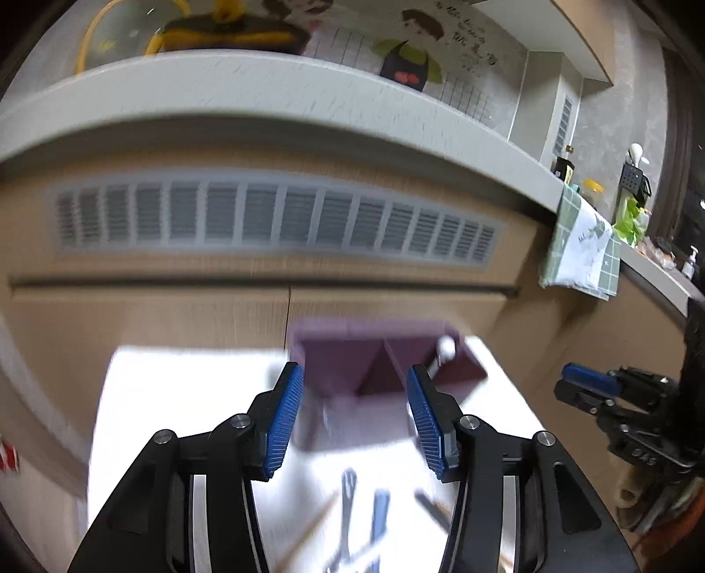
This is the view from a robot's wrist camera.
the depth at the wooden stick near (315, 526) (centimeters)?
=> Approx. 17.6 cm
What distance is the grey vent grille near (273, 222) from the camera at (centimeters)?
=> Approx. 24.7 cm
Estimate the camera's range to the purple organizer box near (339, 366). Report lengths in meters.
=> Approx. 0.266 m
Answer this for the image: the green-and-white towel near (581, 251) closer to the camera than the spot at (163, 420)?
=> No
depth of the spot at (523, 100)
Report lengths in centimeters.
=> Approx. 73.2 cm
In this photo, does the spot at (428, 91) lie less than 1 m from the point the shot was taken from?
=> Yes
